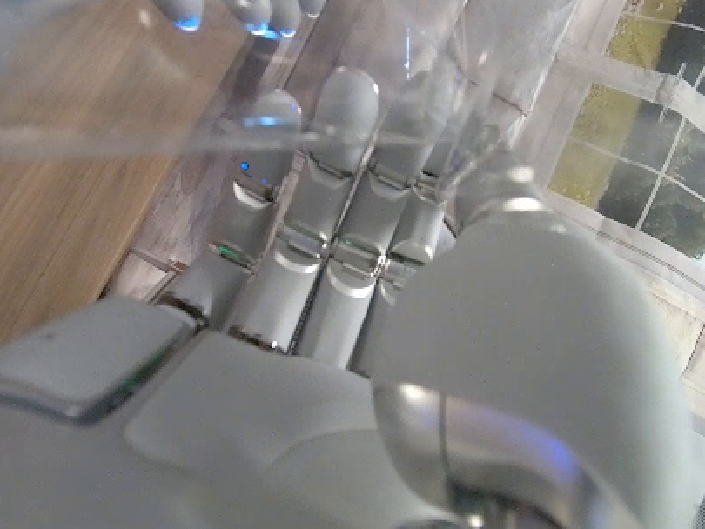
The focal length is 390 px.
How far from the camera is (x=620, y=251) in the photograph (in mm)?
503

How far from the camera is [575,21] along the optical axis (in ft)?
1.776

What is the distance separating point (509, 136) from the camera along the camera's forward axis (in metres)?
0.537

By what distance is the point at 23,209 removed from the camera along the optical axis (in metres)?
0.329

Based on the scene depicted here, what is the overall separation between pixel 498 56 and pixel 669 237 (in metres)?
0.323

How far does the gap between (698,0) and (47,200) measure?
81.7 centimetres

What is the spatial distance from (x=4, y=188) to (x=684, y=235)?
736 mm

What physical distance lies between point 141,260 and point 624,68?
0.692m

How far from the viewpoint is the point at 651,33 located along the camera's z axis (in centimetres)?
52.5

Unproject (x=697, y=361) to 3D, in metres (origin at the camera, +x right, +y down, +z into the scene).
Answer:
(0.470, 0.122, 0.509)

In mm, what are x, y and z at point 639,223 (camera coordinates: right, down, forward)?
(383, -50, 502)

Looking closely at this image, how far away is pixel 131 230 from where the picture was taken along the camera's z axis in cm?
49.2

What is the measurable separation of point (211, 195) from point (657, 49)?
63.6 centimetres

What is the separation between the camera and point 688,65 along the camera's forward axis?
0.507 m

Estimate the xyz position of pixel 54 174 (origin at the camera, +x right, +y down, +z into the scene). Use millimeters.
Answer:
(-253, -71, 340)

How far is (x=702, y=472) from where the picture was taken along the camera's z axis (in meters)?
0.528

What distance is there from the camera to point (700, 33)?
510 mm
